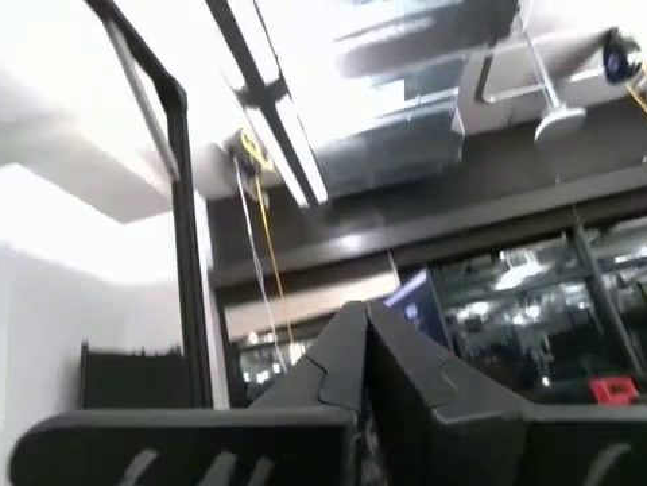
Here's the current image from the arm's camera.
**For this image, is the camera closer to pixel x=519, y=280 or not, when compared with pixel x=421, y=132? Yes or no?**
no

**Quick one: depth of pixel x=573, y=266? (Unit: m)**
approx. 3.34 metres

**Depth ordering question: pixel x=347, y=465 in front of pixel x=566, y=107 relative to the camera? Yes or no?**
yes

**depth from camera for pixel x=268, y=273
(Unit: m)**
approx. 3.06 metres

**Estimate how far from the lens pixel x=496, y=116 is. (Unit: m)**
approx. 2.86 metres

**In three-dimensional space, how far apart are pixel x=421, y=132 and pixel x=566, y=107? (Unit: m)**
approx. 1.12 metres

